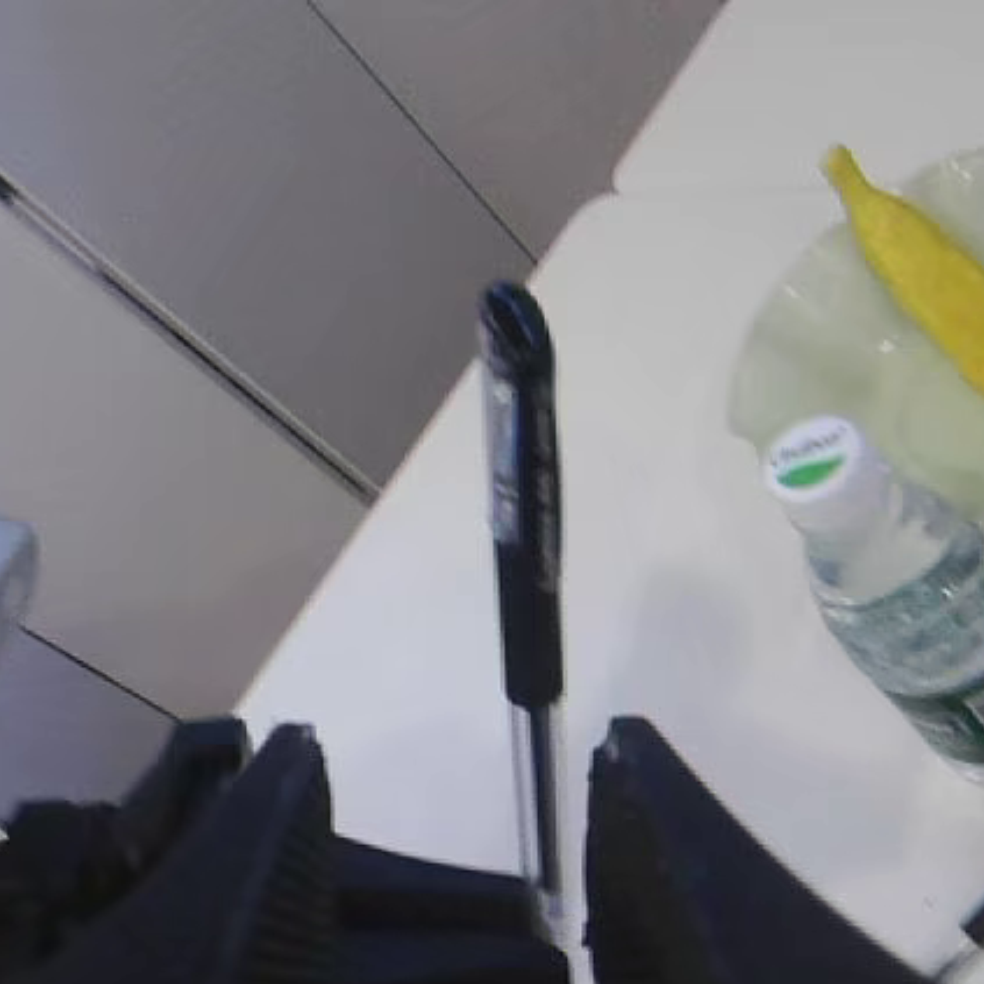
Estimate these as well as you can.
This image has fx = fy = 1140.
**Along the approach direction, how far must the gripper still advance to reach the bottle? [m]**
0.217 meters

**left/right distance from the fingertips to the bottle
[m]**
Right 0.155 meters

